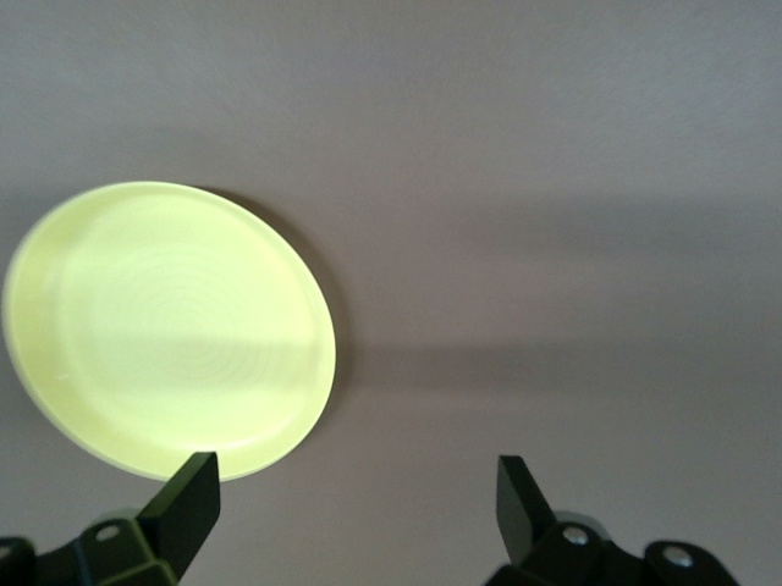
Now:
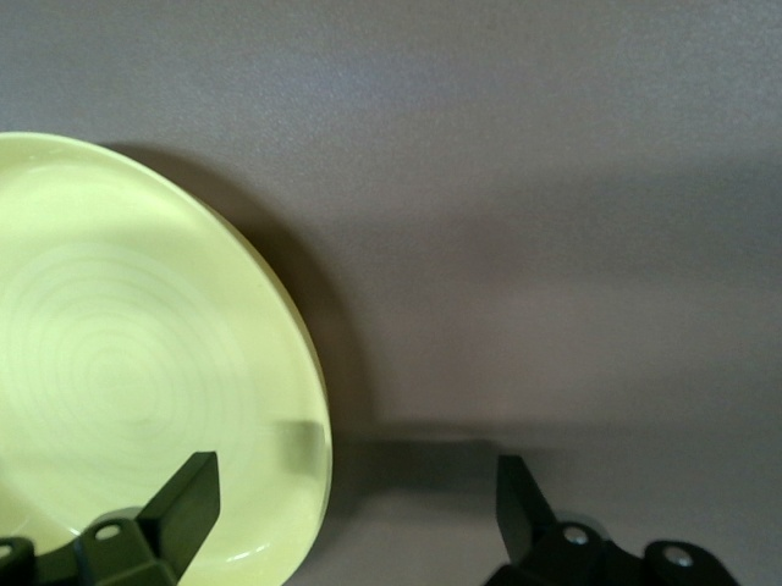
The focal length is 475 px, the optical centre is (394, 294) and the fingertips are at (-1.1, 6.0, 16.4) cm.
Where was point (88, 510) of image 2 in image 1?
[150, 417]
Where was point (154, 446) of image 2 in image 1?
[206, 371]
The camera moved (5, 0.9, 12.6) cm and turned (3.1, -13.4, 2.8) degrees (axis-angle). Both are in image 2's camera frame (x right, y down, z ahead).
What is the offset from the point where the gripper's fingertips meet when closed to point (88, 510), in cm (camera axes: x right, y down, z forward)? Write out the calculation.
In image 1: (150, 417)
Lens distortion: small
Without the rotation = (150, 417) rotated by (-3.1, 13.4, -2.8) degrees = (281, 442)
Disparity in x = 281 - 88 = 193 px
Pixels from centre = 281 - 394 = -113 px
Depth = (focal length * move right - pixels from centre * move ahead) / disparity = (475 * 5 - (-113) * 12.6) / 193 = (2375 - (-1423.8)) / 193 = 3798.8 / 193 = 19.7 cm
Right of the camera ≈ -12.9 cm
Down from the camera ≈ 9.1 cm
Offset = (right, down, depth) - fingertips = (-12.9, 9.1, 19.7) - (-1.1, 6.0, 16.4) = (-11.8, 3.1, 3.3) cm
Is that point where the fingertips would close? no
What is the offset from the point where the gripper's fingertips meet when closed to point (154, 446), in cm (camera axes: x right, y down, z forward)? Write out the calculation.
In image 1: (206, 371)
Lens distortion: small
Without the rotation = (206, 371) rotated by (-3.1, 13.4, -2.8) degrees = (329, 398)
Disparity in x = 329 - 154 = 175 px
Pixels from centre = 329 - 394 = -65 px
Depth = (focal length * move right - pixels from centre * move ahead) / disparity = (475 * 5 - (-65) * 12.6) / 175 = (2375 - (-819)) / 175 = 3194 / 175 = 18.3 cm
Right of the camera = (x - centre x) * depth / focal length = (154 - 394) * 18.3 / 475 = -9.2 cm
Down from the camera = (y - centre y) * depth / focal length = (446 - 294) * 18.3 / 475 = 5.9 cm
Offset = (right, down, depth) - fingertips = (-9.2, 5.9, 18.3) - (-1.1, 6.0, 16.4) = (-8.1, -0.1, 1.9) cm
Is that point where the fingertips would close? no
